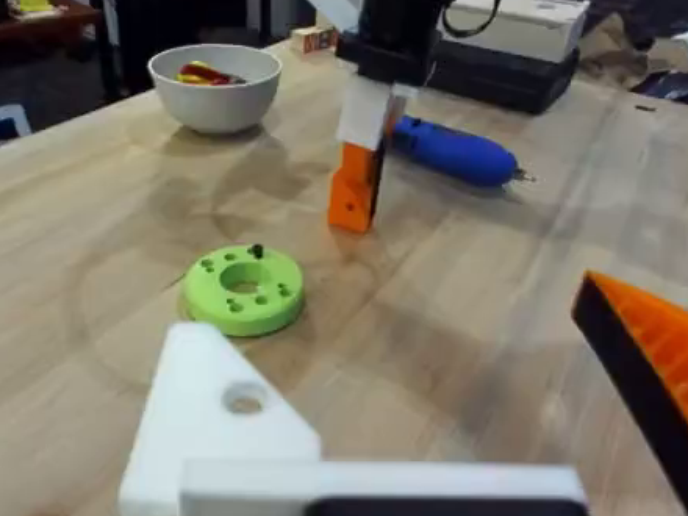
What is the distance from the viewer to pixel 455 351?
40.7 cm

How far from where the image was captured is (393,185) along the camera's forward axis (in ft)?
1.95

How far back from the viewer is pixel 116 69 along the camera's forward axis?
9.396 feet

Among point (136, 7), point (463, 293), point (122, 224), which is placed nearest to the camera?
point (463, 293)

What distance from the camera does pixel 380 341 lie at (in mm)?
409

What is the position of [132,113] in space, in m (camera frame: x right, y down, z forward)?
(-0.264, -0.180, 0.697)

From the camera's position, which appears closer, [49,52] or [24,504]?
[24,504]

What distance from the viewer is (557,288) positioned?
476 mm

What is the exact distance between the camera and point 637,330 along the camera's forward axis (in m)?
0.17

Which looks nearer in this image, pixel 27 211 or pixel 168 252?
pixel 168 252

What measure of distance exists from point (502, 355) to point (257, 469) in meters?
0.33

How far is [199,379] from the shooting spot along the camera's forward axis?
0.450ft

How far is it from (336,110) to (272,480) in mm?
692

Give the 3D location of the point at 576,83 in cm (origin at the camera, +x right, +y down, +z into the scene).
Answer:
(36.2, -27.3, 91.2)

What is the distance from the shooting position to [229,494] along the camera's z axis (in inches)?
3.94

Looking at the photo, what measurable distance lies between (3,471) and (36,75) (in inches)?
139.48

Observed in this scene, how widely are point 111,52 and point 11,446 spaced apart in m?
2.81
